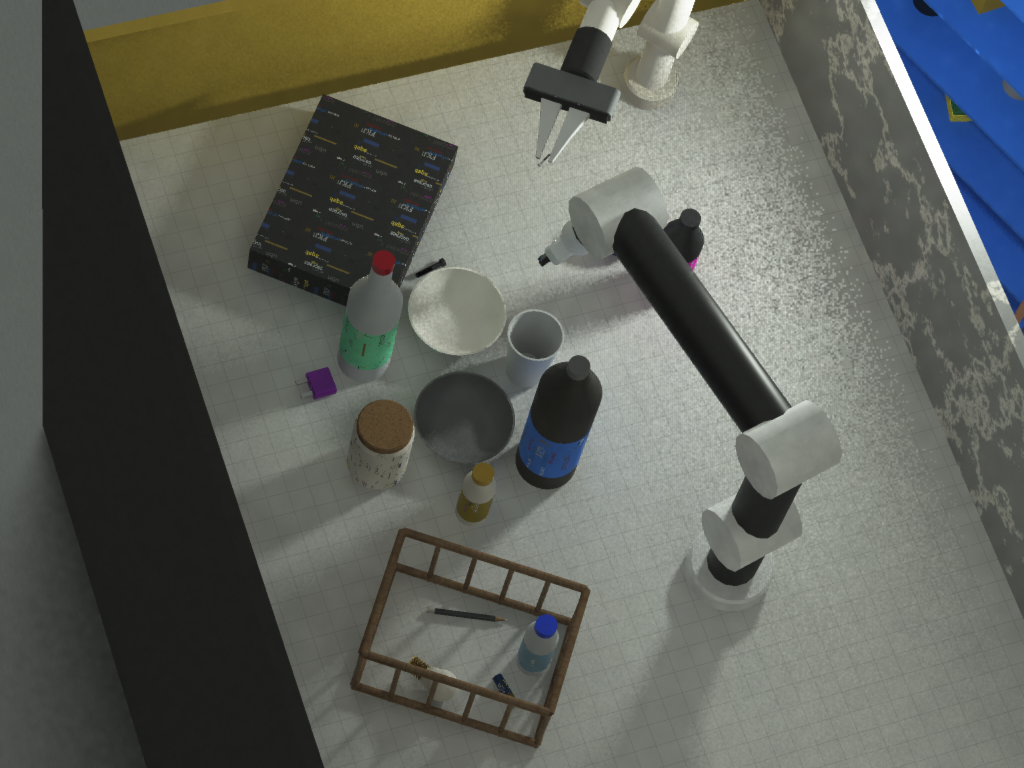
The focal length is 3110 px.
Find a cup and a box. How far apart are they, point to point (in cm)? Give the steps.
Cup: at (532, 346), depth ~ 448.3 cm
Box: at (350, 200), depth ~ 450.9 cm
Gap across the image ~ 33.8 cm
Depth gap = 450.9 - 448.3 = 2.6 cm
Straight-line distance = sqrt(gap across the image**2 + depth gap**2) = sqrt(33.8**2 + 2.6**2) = 33.9 cm
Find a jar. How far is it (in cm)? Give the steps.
Location: (380, 444)
Edge pixels: (351, 438), (410, 450)
Size in the image = sqrt((410 - 351)**2 + (450 - 438)**2) = 60 px
Actual size ~ 8.2 cm
Distance from the camera = focal length * actual size / size in the image = 3110 * 8.2 / 60 = 425.0 cm
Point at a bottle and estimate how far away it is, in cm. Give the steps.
Location: (371, 322)
Edge pixels: (346, 311), (398, 321)
Size in the image = sqrt((398 - 346)**2 + (321 - 311)**2) = 53 px
Actual size ~ 7.3 cm
Distance from the camera = focal length * actual size / size in the image = 3110 * 7.3 / 53 = 428.4 cm
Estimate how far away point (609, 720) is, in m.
4.274
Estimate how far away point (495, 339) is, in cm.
445.9
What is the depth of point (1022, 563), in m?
4.381
